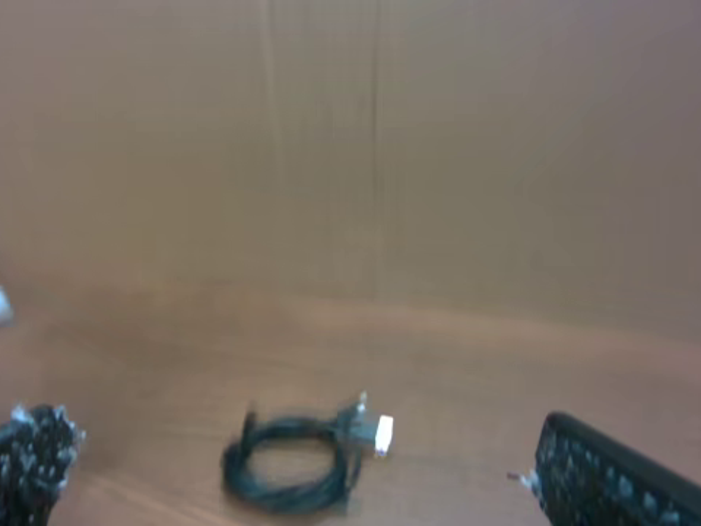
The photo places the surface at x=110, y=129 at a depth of 0.696 m.
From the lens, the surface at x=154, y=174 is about 0.715 m away.
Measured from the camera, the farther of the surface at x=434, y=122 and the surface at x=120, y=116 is the surface at x=120, y=116.
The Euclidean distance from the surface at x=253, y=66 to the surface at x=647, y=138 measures 0.458 m.
